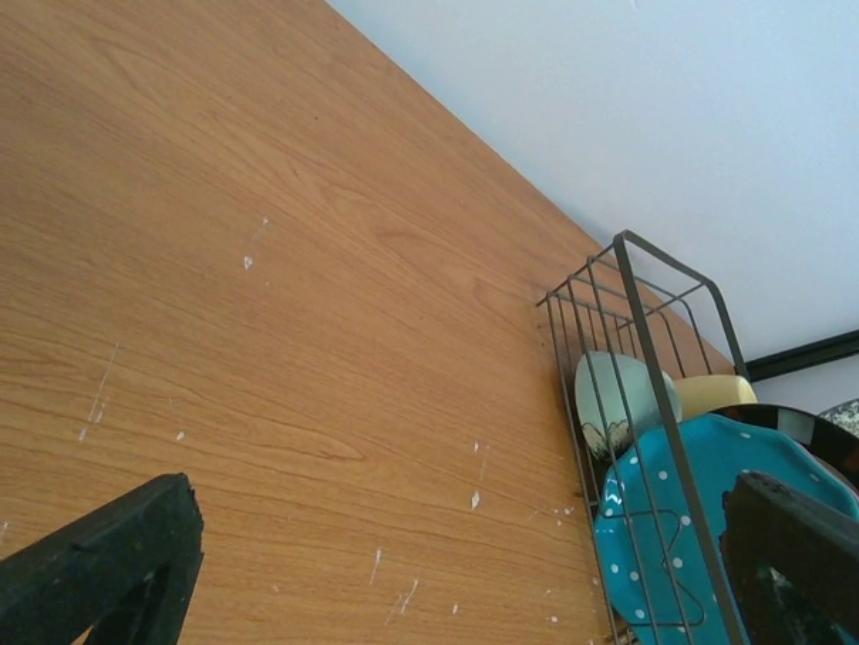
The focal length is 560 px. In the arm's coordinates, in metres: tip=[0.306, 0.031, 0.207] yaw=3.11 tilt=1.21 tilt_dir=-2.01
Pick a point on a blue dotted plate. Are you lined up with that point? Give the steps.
Blue dotted plate: pixel (726, 446)
Going straight down, the gripper lands at: (80, 601)
Offset right in the image ≈ 0.380 m
Offset up in the image ≈ 0.131 m
Image right, in the arm's axes = (cos(yaw), sin(yaw)) = (cos(3.11), sin(3.11)) = (-1.000, 0.032)
Image up, in the arm's axes = (-sin(yaw), cos(yaw)) = (-0.032, -1.000)
Move = offset right × image right + offset up × image up = 0.380 × (-1.000, 0.032) + 0.131 × (-0.032, -1.000) = (-0.384, -0.119) m
Target = tip + move = (0.306, 0.031) + (-0.384, -0.119) = (-0.078, -0.088) m
Length of the move = √((-0.384)² + (-0.119)²) = 0.402 m
Lined up (within 0.02 m)? 0.402 ≥ 0.02, so no
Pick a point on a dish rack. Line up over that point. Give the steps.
Dish rack: pixel (633, 302)
Going straight down, the gripper lands at: (80, 601)
Offset right in the image ≈ 0.292 m
Offset up in the image ≈ 0.229 m
Image right, in the arm's axes = (cos(yaw), sin(yaw)) = (cos(3.11), sin(3.11)) = (-1.000, 0.032)
Image up, in the arm's axes = (-sin(yaw), cos(yaw)) = (-0.032, -1.000)
Move = offset right × image right + offset up × image up = 0.292 × (-1.000, 0.032) + 0.229 × (-0.032, -1.000) = (-0.299, -0.220) m
Target = tip + move = (0.306, 0.031) + (-0.299, -0.220) = (0.007, -0.189) m
Length of the move = √((-0.299)² + (-0.220)²) = 0.371 m
Already lined up (within 0.02 m)? 0.371 ≥ 0.02, so no
